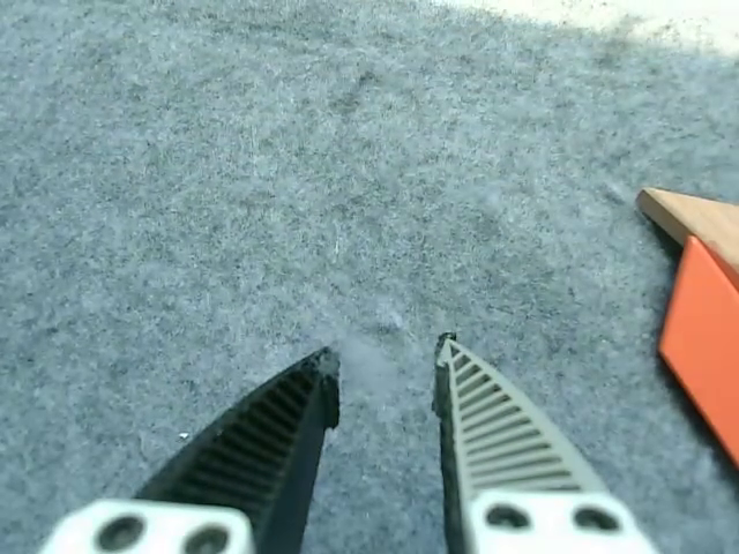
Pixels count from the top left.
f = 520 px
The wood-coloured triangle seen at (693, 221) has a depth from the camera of 153 mm.
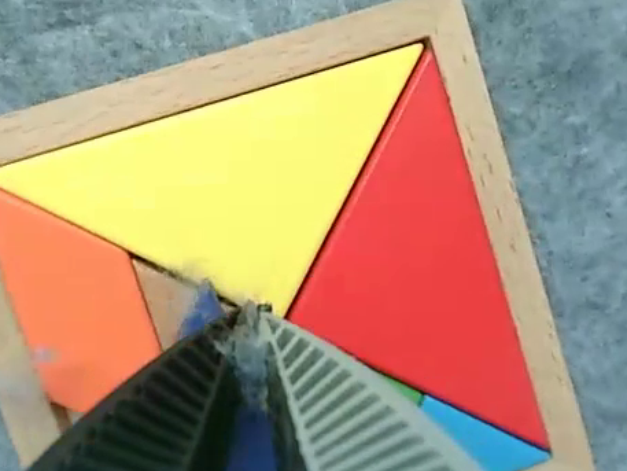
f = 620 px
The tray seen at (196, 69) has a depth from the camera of 127 mm.
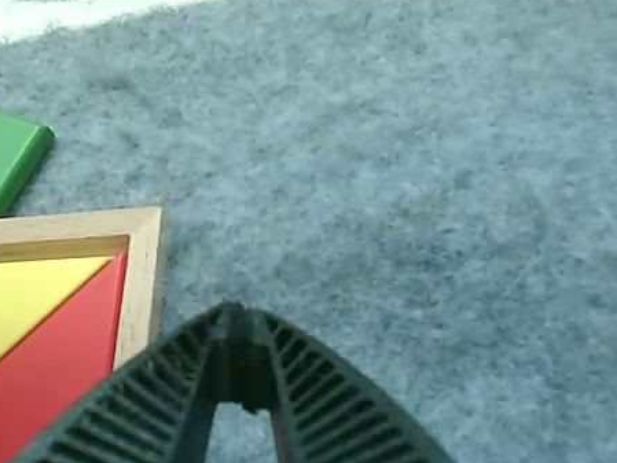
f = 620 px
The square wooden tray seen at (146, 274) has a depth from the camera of 180 mm.
